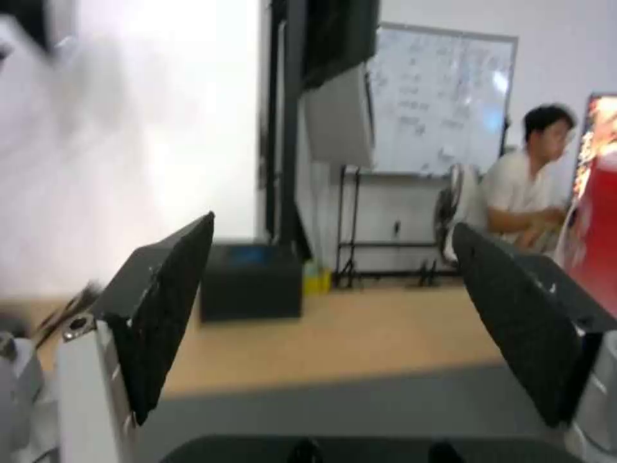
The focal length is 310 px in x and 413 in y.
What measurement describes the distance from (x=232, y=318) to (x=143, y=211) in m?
0.257

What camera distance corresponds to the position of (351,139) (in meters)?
1.787

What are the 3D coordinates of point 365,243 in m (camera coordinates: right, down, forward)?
(0.564, 0.083, 3.114)

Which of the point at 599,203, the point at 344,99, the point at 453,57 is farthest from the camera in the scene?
the point at 453,57

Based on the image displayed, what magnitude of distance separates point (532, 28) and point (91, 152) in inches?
148.86

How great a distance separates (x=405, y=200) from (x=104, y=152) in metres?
3.035

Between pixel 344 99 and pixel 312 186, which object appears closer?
pixel 344 99

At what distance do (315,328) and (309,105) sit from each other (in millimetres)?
1478

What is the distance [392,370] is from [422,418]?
89mm

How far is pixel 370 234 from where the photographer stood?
327.5cm

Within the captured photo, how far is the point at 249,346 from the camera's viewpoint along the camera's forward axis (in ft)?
1.806

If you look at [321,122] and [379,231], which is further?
[379,231]

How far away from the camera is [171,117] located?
62.9 cm

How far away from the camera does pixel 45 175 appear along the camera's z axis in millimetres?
605

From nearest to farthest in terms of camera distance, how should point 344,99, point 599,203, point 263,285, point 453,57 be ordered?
point 599,203, point 263,285, point 344,99, point 453,57

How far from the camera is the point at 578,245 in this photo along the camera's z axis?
368mm

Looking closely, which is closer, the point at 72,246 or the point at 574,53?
the point at 72,246

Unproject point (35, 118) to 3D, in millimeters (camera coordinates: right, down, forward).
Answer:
(-515, -161, 585)

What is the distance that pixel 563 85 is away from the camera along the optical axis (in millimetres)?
3181

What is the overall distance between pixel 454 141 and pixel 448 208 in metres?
0.987

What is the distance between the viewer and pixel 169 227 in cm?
66.8

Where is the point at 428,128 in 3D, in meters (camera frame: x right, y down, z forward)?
(1.148, -0.746, 3.001)

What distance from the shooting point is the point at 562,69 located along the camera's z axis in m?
3.148
